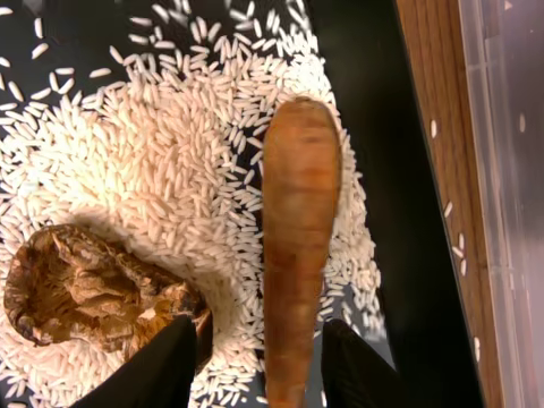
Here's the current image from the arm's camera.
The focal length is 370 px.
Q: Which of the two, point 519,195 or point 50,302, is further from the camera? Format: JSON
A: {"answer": "point 519,195"}
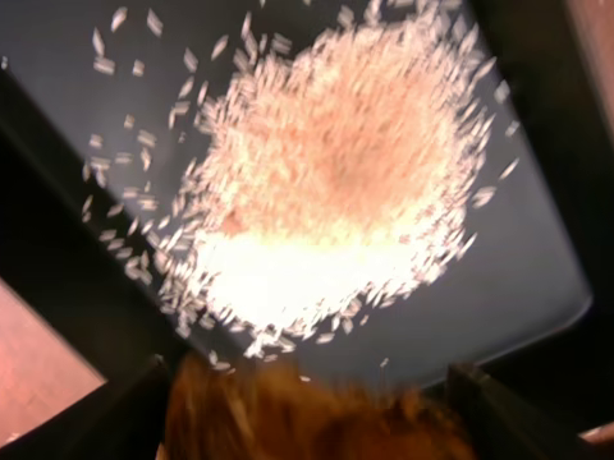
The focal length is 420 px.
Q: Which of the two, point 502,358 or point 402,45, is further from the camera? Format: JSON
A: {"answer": "point 502,358"}
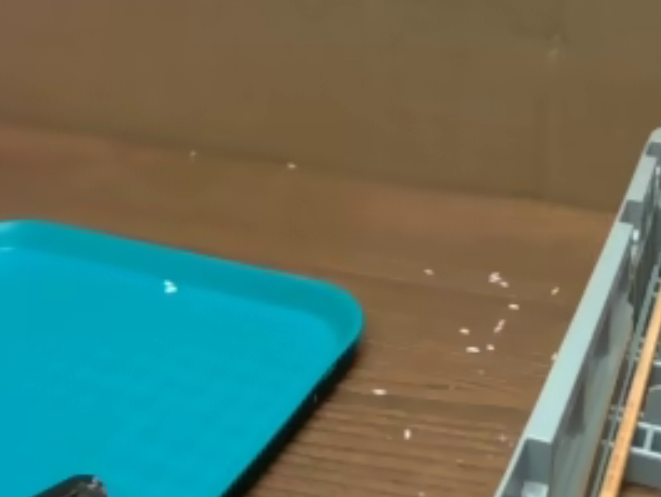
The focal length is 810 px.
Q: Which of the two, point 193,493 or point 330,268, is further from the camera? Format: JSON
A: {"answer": "point 330,268"}
